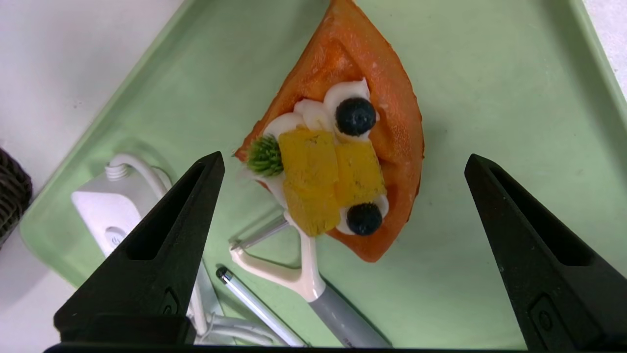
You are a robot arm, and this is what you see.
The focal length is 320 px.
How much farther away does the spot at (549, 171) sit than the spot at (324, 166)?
approximately 3.6 centimeters
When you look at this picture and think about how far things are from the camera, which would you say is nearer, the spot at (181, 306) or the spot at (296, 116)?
the spot at (181, 306)
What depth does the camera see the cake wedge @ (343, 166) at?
approximately 10.6 centimeters
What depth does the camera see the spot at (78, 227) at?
approximately 25.9 centimeters
